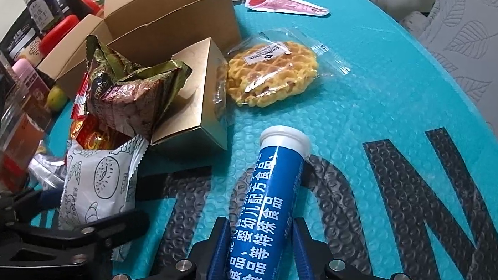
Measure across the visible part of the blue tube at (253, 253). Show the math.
Actual size ≈ 2.5 cm
Endpoints: (230, 247), (280, 262)
Size in the image = √((280 − 230)² + (262 − 247)²) = 52 px
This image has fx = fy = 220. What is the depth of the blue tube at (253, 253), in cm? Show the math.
Depth = focal length × actual size / size in the image = 220 × 2.5 / 52 = 10.6 cm
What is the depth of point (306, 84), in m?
0.18
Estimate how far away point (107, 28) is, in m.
0.29
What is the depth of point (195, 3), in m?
0.16
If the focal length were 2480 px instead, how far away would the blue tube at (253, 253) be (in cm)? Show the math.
Depth = focal length × actual size / size in the image = 2480 × 2.5 / 52 = 119.2 cm
